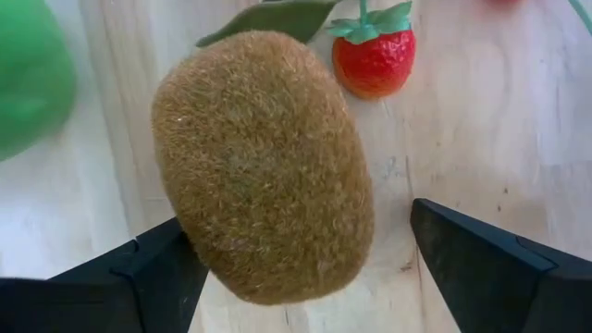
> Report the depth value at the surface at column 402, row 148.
Maybe 0.108 meters.
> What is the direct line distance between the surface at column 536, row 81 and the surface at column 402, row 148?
Best guess: 0.049 meters.
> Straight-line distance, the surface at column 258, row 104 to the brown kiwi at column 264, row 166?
~0.014 meters
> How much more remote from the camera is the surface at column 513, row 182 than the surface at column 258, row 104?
0.037 meters.
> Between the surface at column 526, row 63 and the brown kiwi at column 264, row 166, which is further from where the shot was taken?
I'd go with the surface at column 526, row 63.
